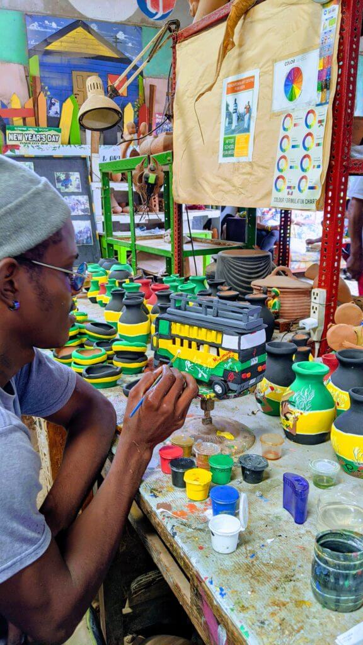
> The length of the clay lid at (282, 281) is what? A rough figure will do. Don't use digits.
Fifteen centimetres
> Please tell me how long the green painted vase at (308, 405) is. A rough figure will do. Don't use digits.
Thirteen centimetres
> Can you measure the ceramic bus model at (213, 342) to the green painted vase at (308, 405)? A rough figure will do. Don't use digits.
Eighteen centimetres
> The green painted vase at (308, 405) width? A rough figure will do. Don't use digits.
Nine centimetres
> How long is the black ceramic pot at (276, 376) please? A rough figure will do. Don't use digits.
Thirteen centimetres
